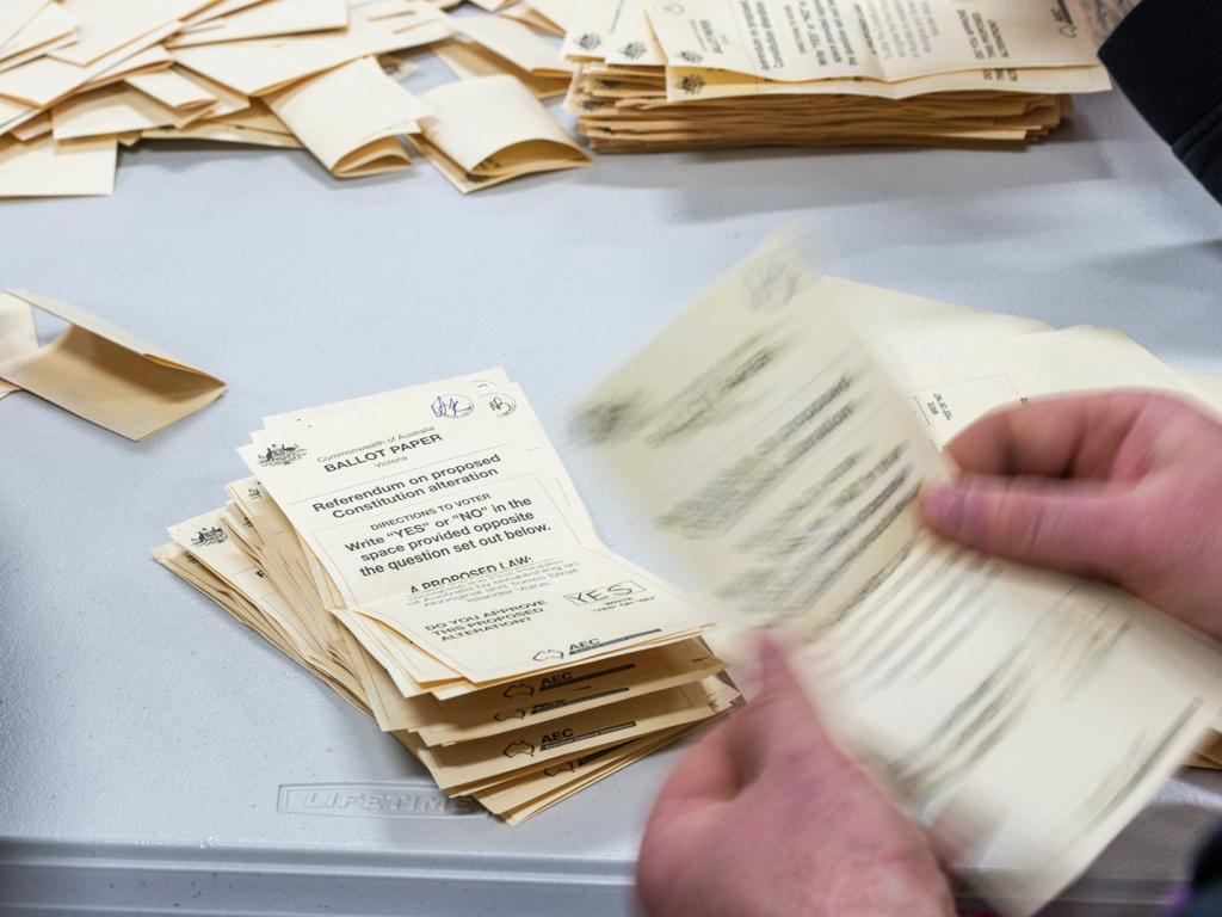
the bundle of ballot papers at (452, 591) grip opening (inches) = 4.0
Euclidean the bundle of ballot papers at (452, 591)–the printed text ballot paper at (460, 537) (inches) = 1.1
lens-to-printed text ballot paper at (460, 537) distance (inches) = 27.3
